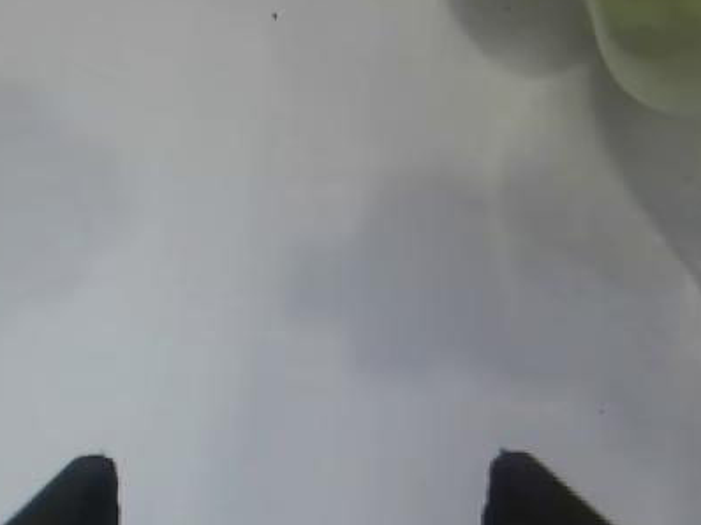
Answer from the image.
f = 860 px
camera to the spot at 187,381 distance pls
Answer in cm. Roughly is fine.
25
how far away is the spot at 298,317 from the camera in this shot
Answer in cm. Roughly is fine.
26
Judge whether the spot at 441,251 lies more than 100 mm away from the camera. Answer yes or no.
Yes.
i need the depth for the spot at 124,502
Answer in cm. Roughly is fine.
24
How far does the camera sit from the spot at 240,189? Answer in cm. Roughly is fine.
26
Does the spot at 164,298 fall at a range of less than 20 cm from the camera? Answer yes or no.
No.
